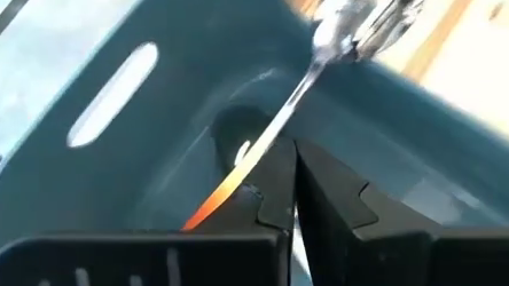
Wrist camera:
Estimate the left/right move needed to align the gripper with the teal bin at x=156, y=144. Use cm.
Left: 6 cm
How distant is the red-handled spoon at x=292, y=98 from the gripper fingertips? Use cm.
5 cm
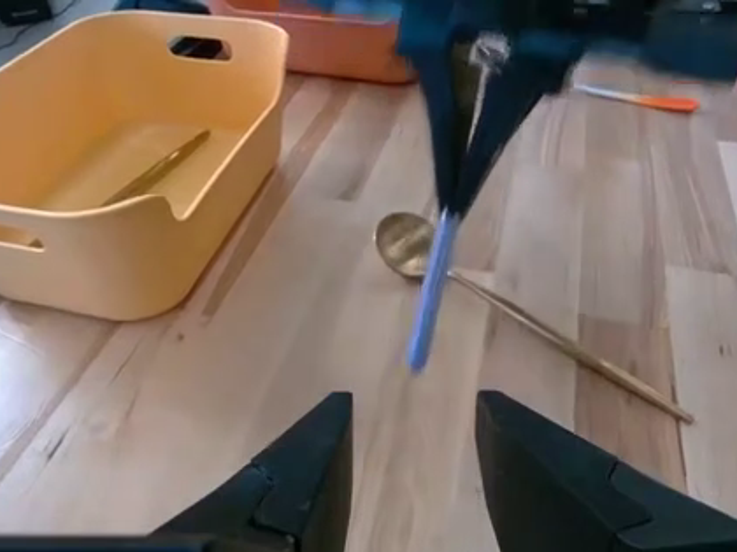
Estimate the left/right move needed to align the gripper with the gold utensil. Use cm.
Left: 14 cm
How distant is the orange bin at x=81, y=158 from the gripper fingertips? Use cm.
35 cm
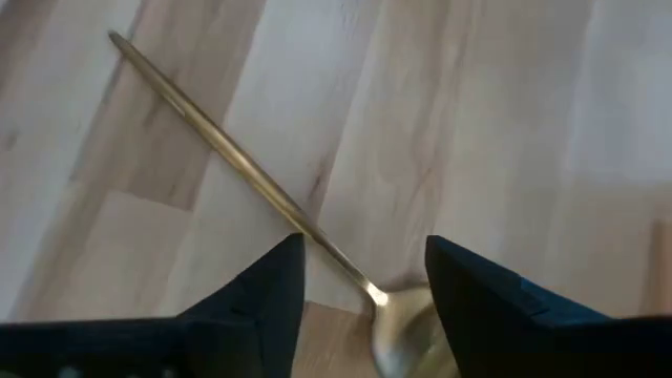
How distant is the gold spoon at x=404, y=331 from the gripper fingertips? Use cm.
4 cm
